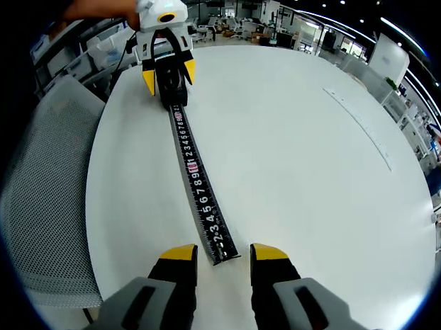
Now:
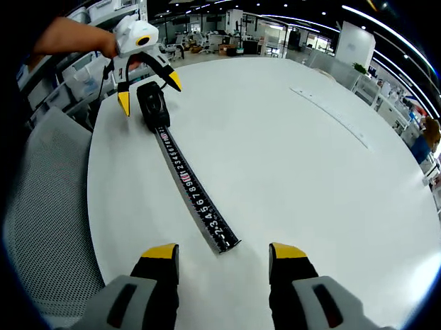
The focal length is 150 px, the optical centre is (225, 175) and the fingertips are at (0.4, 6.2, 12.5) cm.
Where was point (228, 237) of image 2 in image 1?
[227, 247]
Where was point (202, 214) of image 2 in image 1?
[203, 214]
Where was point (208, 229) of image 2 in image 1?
[207, 234]
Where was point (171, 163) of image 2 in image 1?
[180, 148]
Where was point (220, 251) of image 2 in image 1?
[215, 262]
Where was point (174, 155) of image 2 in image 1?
[184, 139]
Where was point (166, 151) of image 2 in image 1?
[176, 132]
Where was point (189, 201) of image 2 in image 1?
[192, 196]
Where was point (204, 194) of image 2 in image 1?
[210, 191]
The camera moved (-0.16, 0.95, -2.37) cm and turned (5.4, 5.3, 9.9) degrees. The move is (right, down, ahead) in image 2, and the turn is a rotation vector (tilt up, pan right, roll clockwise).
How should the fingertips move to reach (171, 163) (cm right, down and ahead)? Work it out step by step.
Same point in image 1: (180, 148)
Lens distortion: small
Without the rotation = (180, 148) rotated by (-5.4, -5.3, -9.9) degrees = (162, 171)
Parallax in x = 162 - 171 = -9 px, too small to triangulate
Depth ≈ 20.1 cm
Right of the camera ≈ -7.5 cm
Down from the camera ≈ -1.6 cm
Offset = (right, down, depth) - fingertips = (-7.5, -1.6, 20.1) - (0.4, 6.2, 12.5) = (-7.9, -7.8, 7.6) cm
Between the fingers? no
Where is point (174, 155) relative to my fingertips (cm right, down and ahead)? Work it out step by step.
Same point in image 1: (184, 139)
Lens distortion: small
Without the rotation = (184, 139) rotated by (-5.4, -5.3, -9.9) degrees = (165, 162)
Parallax in x = 165 - 174 = -9 px, too small to triangulate
Depth ≈ 20.8 cm
Right of the camera ≈ -7.5 cm
Down from the camera ≈ -2.9 cm
Offset = (right, down, depth) - fingertips = (-7.5, -2.9, 20.8) - (0.4, 6.2, 12.5) = (-7.9, -9.1, 8.3) cm
Between the fingers? no
